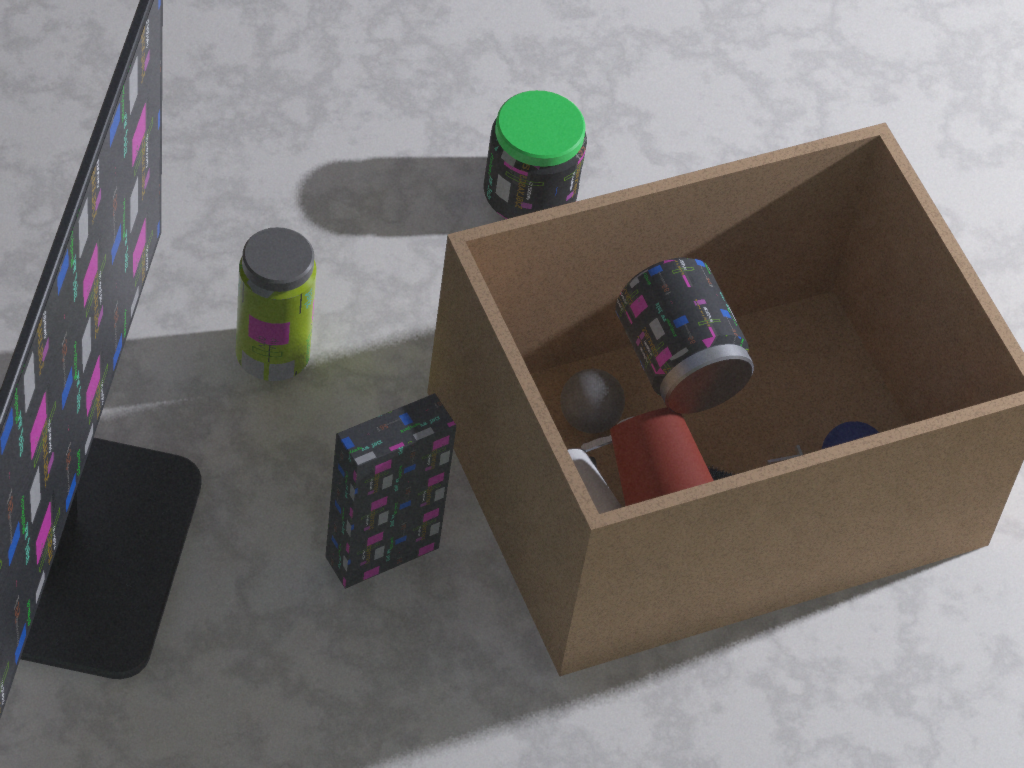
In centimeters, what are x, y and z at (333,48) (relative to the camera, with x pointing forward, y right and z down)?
(286.6, -16.8, -31.5)

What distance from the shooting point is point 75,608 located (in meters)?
2.472

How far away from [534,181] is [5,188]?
0.474 meters

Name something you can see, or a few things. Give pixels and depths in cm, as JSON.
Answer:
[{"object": "jar", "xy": [275, 304], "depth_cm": 254.0}]

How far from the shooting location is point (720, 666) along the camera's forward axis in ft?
8.238

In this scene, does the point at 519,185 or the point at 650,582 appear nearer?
the point at 650,582

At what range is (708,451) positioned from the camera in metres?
2.633

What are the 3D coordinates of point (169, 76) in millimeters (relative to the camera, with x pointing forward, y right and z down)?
(2826, -317, -285)

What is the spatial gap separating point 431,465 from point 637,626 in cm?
21.5

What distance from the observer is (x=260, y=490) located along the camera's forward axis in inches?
101.10

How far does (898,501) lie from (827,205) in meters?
0.298

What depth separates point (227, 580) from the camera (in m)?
2.513

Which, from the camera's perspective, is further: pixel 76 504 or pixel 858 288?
pixel 858 288

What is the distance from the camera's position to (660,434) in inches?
97.38

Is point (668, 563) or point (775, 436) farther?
point (775, 436)

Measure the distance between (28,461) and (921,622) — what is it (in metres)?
0.793

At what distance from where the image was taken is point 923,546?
2560mm

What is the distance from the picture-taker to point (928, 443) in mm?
2414
